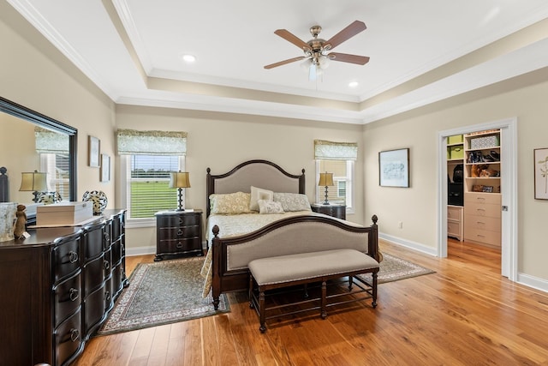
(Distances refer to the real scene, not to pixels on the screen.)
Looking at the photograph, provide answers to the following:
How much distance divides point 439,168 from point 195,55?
13.0 ft

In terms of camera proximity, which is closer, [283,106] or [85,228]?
[85,228]

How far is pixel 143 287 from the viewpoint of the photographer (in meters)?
2.90

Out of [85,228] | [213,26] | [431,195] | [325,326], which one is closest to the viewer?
[85,228]

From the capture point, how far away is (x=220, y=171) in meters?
4.54

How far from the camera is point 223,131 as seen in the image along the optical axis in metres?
4.54

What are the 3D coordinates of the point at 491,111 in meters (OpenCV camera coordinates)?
(2.85, -0.94, 3.31)

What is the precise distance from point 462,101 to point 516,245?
2033 mm

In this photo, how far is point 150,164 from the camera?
14.0 feet

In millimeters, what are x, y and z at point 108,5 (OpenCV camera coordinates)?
(-1362, -1457, 2070)

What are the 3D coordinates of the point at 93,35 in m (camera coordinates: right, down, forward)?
(-1.68, -1.37, 2.34)

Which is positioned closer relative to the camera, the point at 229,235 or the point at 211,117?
the point at 229,235

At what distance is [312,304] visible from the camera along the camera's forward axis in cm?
256

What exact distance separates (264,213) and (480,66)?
3.34m

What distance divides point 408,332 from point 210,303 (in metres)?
1.83

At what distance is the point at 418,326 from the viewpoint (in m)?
2.17

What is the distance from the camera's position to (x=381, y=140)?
16.8 ft

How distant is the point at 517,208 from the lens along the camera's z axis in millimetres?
3051

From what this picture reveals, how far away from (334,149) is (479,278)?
3.10m

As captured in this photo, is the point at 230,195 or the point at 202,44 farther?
the point at 230,195

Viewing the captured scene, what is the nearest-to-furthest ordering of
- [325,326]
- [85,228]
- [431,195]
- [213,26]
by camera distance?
[85,228], [325,326], [213,26], [431,195]

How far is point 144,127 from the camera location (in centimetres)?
415

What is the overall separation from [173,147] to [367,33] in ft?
10.7
